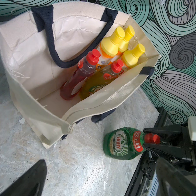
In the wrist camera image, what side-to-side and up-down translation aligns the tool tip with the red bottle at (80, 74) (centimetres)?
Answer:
Left by 5.4 centimeters; up by 1.3 centimeters.
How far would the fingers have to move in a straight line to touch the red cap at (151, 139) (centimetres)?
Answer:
21.6 centimeters.
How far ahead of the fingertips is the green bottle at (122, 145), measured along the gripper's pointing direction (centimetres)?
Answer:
17.8 centimeters.
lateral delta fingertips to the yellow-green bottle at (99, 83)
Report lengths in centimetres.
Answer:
Left by 0.5 centimeters.
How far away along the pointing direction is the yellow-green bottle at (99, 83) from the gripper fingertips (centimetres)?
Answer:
26.0 centimeters.
